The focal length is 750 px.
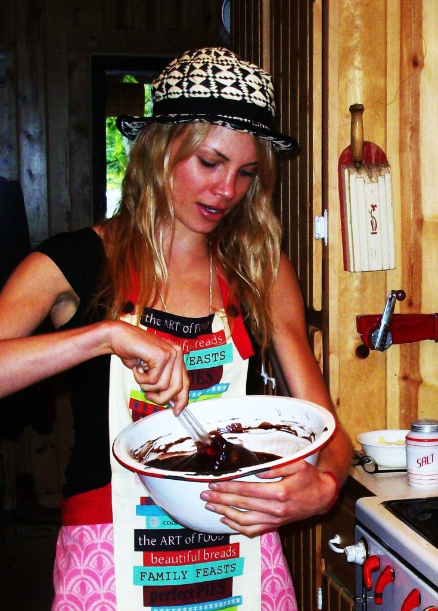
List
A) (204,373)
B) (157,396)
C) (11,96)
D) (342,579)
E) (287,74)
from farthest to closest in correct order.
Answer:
(11,96) > (287,74) > (342,579) > (204,373) > (157,396)

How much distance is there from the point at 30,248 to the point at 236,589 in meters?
2.62

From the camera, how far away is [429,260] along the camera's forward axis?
190 centimetres

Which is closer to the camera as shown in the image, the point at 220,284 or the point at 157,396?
the point at 157,396

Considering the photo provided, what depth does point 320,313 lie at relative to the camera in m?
1.93

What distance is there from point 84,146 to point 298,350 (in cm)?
276

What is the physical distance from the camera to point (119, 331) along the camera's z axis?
1150 mm

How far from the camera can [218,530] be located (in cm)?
111

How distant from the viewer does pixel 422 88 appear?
187cm

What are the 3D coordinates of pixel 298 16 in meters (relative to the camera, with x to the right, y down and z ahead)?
(0.21, -0.76, 2.00)

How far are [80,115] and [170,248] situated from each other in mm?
2655

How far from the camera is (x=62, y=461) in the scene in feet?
13.2

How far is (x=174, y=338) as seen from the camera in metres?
1.38

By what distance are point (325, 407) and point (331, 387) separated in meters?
0.47

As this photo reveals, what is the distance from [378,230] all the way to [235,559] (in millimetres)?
885

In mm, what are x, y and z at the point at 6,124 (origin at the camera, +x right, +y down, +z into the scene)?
(-1109, -941, 3924)

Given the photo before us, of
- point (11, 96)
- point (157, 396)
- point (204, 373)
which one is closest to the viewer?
point (157, 396)

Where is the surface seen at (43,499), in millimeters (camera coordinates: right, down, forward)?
(-942, 1042, 4038)

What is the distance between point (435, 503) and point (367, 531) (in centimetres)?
14

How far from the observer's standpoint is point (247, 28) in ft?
8.46

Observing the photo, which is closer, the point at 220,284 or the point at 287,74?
the point at 220,284

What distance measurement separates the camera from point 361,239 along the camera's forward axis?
1.83 metres
